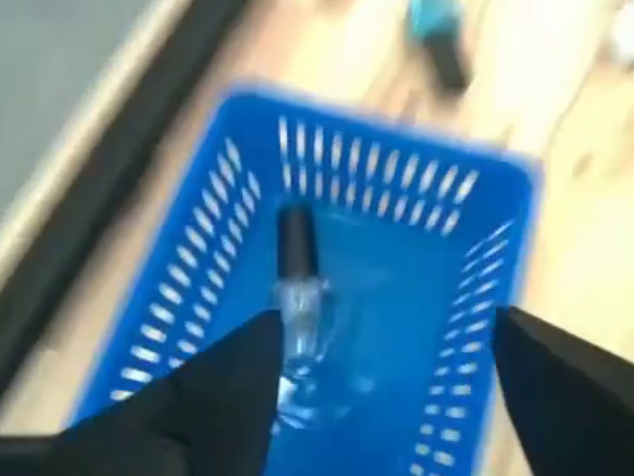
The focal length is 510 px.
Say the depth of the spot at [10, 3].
1475 mm

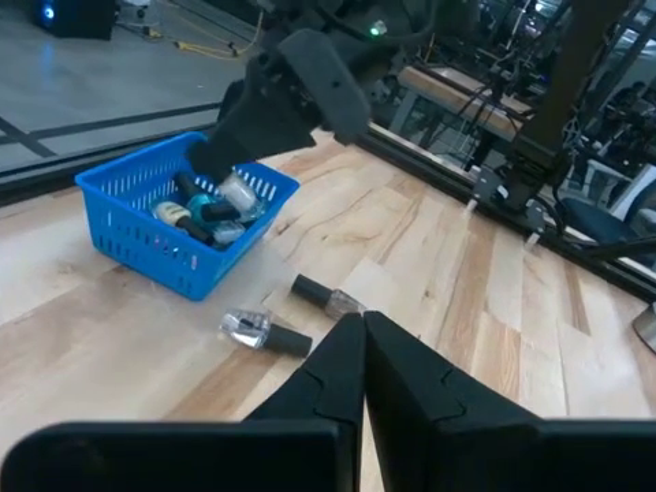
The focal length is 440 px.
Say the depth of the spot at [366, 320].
100 mm

